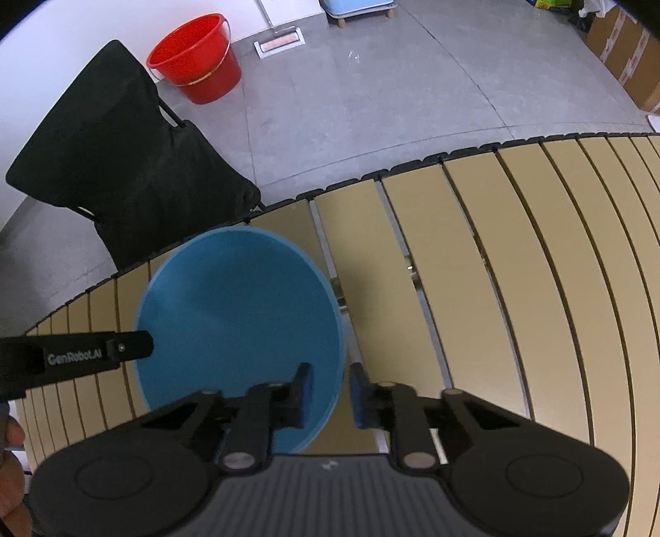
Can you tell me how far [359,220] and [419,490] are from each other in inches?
8.21

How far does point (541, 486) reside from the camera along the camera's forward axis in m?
0.039

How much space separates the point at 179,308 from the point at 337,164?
2.334ft

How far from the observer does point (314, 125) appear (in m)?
0.816

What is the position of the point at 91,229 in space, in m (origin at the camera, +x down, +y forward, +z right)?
(-0.280, 0.940, -0.981)

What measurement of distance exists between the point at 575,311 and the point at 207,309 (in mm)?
276

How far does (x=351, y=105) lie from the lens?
809mm

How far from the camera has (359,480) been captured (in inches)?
1.97

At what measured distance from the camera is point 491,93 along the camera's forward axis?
734mm

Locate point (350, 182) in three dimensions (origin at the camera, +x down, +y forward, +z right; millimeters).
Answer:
(-95, 239, 15)

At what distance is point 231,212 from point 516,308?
0.472 meters

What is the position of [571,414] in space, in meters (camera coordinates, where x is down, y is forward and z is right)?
(0.093, 0.175, 0.192)

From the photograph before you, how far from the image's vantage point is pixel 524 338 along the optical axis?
0.194 metres

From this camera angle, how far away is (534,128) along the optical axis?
68.8 centimetres

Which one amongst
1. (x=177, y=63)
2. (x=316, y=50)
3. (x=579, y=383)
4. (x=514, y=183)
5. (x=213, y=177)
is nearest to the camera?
(x=579, y=383)

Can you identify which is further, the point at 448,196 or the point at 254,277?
the point at 448,196

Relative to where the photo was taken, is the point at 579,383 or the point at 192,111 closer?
the point at 579,383

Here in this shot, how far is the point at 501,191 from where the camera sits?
0.214m

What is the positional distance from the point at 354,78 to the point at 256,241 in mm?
974

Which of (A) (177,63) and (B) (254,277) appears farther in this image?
(A) (177,63)

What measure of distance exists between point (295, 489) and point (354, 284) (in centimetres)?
18.4

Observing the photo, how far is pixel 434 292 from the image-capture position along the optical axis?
8.37 inches

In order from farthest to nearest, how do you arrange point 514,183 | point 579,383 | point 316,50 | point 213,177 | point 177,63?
point 316,50 → point 177,63 → point 213,177 → point 514,183 → point 579,383
